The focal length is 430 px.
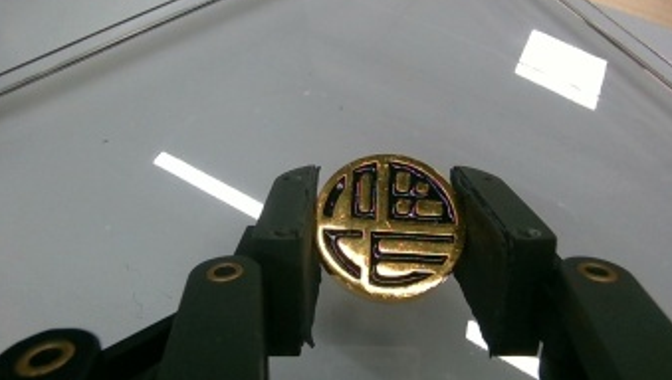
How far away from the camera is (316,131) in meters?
0.15

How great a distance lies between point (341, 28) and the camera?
17.2cm

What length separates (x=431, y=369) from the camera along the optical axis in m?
0.12

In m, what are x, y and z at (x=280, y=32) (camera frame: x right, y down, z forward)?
(-0.022, -0.064, 0.172)

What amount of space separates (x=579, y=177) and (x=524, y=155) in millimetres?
19

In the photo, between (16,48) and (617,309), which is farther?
(16,48)

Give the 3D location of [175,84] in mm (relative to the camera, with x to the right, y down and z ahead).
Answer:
(-60, -40, 163)

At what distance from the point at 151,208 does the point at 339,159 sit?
0.206ft

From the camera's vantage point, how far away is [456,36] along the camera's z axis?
16.8cm

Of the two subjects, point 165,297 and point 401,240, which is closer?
point 401,240

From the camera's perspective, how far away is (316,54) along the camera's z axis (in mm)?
166

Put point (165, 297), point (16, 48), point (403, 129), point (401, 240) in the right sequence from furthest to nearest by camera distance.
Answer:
point (16, 48) > point (403, 129) > point (165, 297) > point (401, 240)

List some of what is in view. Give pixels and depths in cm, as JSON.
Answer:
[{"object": "gold knob", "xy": [387, 228], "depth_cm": 8.8}]

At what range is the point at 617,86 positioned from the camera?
0.505ft

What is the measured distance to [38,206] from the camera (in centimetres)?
14.2

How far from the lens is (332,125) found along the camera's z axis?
151 mm

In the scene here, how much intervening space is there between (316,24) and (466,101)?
6.9 centimetres

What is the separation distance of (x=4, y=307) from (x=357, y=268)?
0.11 metres
